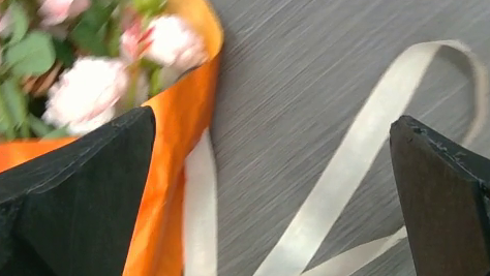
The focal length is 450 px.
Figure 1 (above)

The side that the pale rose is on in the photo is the left.
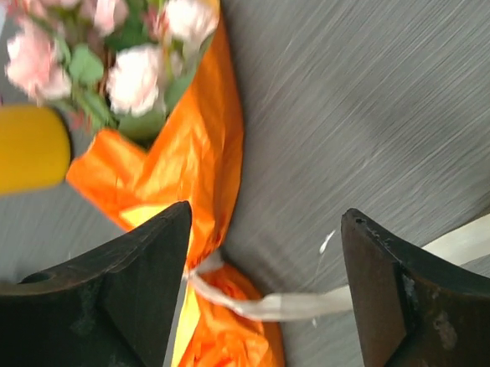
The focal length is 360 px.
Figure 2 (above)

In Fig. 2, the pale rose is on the left.
